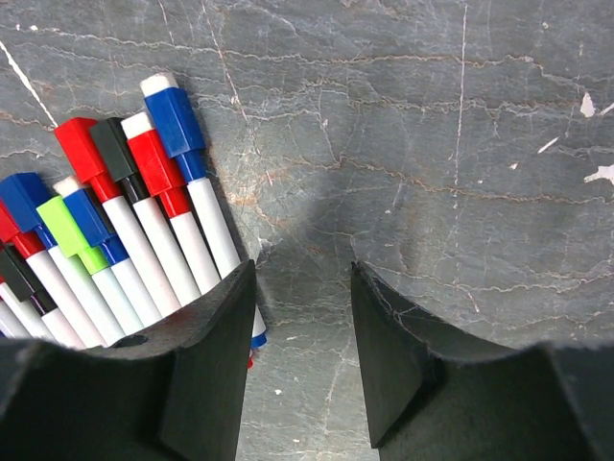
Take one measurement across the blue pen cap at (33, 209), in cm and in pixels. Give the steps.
Real span ≈ 3.2 cm
Endpoints: (12, 175), (56, 244)
Apparent span = sqrt((56 - 12)^2 + (244 - 175)^2) = 82 px
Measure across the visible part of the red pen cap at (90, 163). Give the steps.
Real span ≈ 3.3 cm
Endpoints: (71, 118), (106, 200)
Apparent span = sqrt((106 - 71)^2 + (200 - 118)^2) = 89 px
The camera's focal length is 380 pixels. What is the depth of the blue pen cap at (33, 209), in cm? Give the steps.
Distance from the camera = focal length * real span / apparent span = 380 * 3.2 / 82 = 14.8 cm
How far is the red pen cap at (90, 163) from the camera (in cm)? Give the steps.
Distance from the camera = focal length * real span / apparent span = 380 * 3.3 / 89 = 14.1 cm
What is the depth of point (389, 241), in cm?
14.8
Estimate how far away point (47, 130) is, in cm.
15.9
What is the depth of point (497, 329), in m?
0.15
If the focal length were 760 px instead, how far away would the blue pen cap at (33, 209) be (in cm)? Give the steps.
Distance from the camera = focal length * real span / apparent span = 760 * 3.2 / 82 = 29.7 cm
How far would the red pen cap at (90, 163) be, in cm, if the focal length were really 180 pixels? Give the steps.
Distance from the camera = focal length * real span / apparent span = 180 * 3.3 / 89 = 6.7 cm
